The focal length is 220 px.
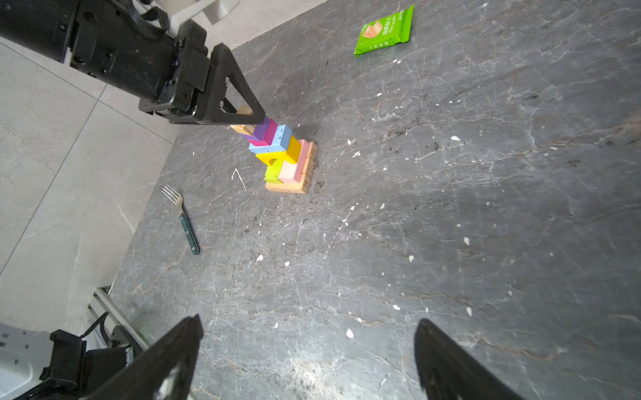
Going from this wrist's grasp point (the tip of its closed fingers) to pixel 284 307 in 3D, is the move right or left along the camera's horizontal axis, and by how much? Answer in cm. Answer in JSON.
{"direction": "left", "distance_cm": 2.8}

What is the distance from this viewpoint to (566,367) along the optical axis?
153 mm

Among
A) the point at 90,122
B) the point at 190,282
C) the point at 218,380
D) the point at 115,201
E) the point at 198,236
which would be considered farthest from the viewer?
the point at 115,201

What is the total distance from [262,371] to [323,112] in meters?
0.35

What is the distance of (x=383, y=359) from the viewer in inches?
8.28

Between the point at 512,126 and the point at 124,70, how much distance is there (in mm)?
345

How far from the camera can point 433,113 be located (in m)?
0.27

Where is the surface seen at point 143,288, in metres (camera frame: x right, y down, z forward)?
(-0.353, 0.178, 0.483)

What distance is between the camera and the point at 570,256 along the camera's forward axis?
170 mm

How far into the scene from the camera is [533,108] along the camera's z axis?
8.40 inches

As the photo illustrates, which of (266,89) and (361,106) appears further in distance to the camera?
(266,89)

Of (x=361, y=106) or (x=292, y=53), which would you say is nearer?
(x=361, y=106)

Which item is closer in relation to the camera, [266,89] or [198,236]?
[198,236]

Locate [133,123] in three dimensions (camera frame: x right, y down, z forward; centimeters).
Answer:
(-51.2, -21.2, 65.8)

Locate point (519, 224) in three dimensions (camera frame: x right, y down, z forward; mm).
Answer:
(182, 19, 191)

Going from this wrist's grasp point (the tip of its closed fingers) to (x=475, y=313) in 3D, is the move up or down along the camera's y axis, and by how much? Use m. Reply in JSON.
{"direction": "down", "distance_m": 0.038}

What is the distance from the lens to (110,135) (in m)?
0.62

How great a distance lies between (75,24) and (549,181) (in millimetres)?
376

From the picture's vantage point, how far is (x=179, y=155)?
2.024 ft

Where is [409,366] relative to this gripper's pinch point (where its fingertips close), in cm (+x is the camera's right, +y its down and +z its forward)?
(9.2, 8.8, 10.4)

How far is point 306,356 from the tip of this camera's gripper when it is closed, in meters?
0.19

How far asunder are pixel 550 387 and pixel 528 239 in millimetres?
97

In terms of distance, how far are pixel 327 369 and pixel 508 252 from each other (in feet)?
0.66

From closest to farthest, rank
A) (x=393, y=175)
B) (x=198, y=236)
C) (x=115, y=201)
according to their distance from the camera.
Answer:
(x=393, y=175) → (x=198, y=236) → (x=115, y=201)

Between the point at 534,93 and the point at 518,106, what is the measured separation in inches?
0.65

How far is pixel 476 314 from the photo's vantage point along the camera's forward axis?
186 millimetres

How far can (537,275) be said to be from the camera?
0.574 feet
